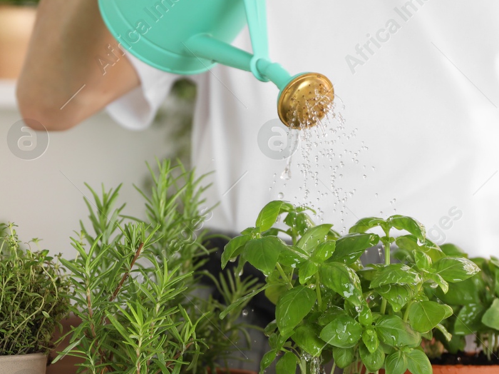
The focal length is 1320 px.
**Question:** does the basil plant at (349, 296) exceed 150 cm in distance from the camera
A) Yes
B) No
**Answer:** B)

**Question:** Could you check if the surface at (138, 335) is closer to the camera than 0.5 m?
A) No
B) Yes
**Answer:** A)

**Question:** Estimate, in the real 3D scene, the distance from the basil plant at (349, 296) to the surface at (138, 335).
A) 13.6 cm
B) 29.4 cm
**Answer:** A)

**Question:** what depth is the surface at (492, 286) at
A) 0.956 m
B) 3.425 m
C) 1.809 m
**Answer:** A)

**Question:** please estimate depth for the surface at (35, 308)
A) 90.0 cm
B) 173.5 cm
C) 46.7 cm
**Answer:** A)

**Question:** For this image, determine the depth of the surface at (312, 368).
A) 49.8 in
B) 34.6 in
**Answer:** B)

